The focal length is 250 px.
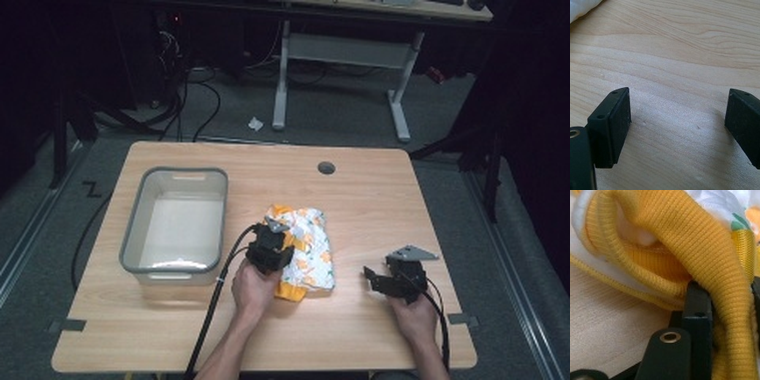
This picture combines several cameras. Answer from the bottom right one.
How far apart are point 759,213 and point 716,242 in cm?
7.6

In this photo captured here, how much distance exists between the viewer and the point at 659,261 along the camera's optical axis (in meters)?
0.102

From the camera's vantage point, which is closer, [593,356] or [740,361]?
[740,361]

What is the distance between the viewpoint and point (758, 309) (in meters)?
0.084

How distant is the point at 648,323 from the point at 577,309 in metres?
0.036

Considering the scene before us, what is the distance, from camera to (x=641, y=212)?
9.1 centimetres

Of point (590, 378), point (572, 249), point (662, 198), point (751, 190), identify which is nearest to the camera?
point (590, 378)

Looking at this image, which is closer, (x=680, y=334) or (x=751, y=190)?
(x=680, y=334)

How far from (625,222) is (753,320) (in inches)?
2.28

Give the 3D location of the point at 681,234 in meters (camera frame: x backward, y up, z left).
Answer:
(-0.090, 0.018, -0.006)

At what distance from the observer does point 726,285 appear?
87mm

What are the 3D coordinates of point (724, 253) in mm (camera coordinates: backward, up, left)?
(-88, 11, -21)

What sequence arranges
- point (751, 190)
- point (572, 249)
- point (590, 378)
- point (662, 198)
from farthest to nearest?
point (751, 190) → point (572, 249) → point (662, 198) → point (590, 378)

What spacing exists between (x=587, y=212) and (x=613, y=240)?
0.048 ft

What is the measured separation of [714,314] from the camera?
0.301ft

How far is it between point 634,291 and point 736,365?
5.8 centimetres

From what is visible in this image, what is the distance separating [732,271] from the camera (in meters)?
0.087

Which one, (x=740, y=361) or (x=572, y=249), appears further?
(x=572, y=249)

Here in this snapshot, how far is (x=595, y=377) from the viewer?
6.4cm

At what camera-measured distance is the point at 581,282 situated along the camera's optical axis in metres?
0.142

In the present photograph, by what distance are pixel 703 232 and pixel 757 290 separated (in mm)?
29

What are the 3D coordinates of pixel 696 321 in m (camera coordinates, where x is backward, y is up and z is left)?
(-0.076, -0.011, -0.010)

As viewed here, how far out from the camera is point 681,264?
0.103 metres
